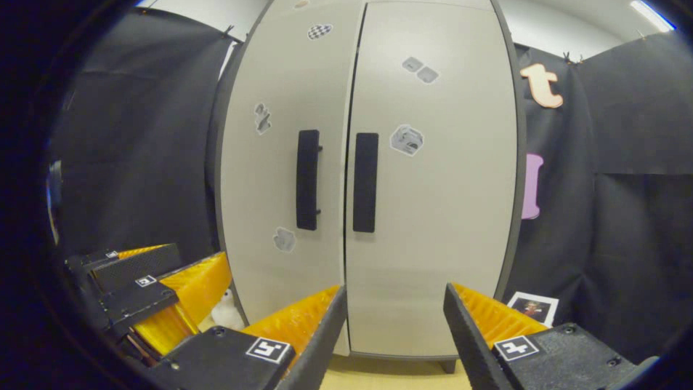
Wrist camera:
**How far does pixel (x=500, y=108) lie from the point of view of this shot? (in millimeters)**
245

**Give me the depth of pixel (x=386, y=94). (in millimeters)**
282

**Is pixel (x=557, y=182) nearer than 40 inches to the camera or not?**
Yep

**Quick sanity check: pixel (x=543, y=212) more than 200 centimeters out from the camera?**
Nope

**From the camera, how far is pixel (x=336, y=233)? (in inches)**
13

